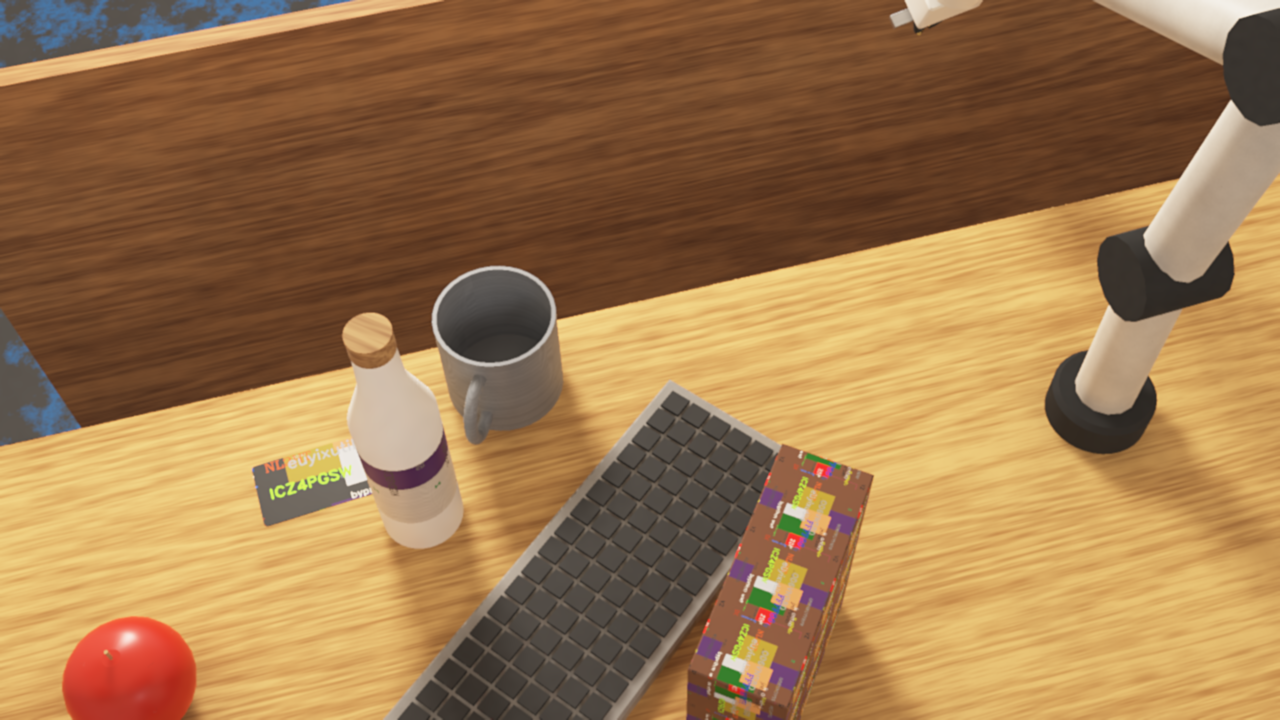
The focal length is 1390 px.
Is the mug at (496, 333) less than 2.3 m away from where the picture was taken? Write 1 for yes and 0 for no.

1

How far from the camera would you say the card at (310, 481) is (meters)? Roughly is fine. Just the number.

1.05

I want to know how far the point at (540, 336) is from the box at (780, 593). Give it in meters. Roughly is fine. Just the number.

0.38

Nearer to camera: the point at (540, 336), or the bottle at (400, 439)?

bottle at (400, 439)

What is the distance between the camera and the box at (780, 593) (meters)? Roughly is fine. Just the number.

0.79

I'm trying to tell which is farther from the camera, the point at (856, 474) or the point at (693, 276).

point at (693, 276)

